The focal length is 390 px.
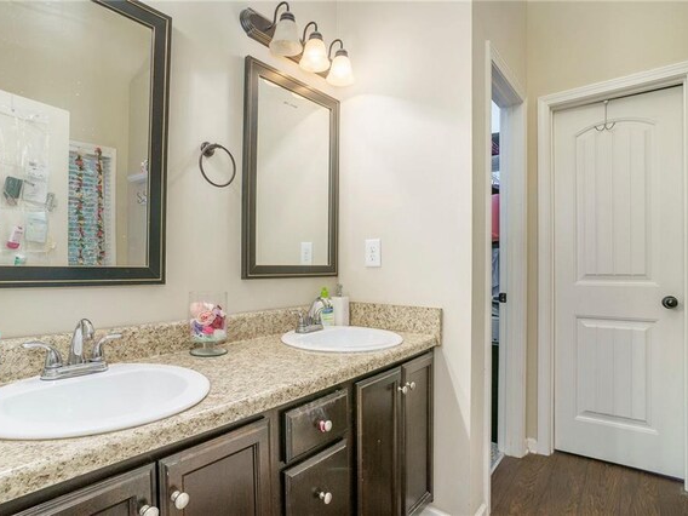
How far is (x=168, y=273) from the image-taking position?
1255mm

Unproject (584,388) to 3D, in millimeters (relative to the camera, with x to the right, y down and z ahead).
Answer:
(1364, 739, 2255)

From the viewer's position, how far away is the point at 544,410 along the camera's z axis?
2295 mm

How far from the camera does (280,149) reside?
1.66m

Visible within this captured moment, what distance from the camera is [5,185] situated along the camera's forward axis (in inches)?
37.1

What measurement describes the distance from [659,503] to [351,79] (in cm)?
242

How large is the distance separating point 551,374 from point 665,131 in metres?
1.43

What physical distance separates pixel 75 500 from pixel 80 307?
603mm

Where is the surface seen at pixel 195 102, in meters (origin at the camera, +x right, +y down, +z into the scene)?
(-0.52, -0.54, 1.34)

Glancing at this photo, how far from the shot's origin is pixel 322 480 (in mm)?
1057

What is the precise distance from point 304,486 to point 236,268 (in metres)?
0.79

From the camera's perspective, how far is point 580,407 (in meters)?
2.26

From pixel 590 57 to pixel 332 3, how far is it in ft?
4.81

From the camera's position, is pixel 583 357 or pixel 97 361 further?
pixel 583 357

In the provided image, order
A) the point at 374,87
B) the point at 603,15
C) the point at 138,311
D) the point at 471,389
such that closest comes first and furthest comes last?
the point at 138,311 → the point at 471,389 → the point at 374,87 → the point at 603,15

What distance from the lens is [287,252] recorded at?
1.68 metres

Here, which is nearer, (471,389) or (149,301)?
(149,301)

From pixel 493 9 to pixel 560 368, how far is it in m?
1.95

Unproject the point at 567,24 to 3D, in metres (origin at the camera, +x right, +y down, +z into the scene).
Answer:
(1.28, -1.34, 2.28)

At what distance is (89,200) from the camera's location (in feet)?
3.57

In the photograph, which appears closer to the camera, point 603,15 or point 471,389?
point 471,389

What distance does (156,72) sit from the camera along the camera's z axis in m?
1.22

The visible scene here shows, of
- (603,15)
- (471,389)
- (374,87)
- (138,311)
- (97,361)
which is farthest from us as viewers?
(603,15)
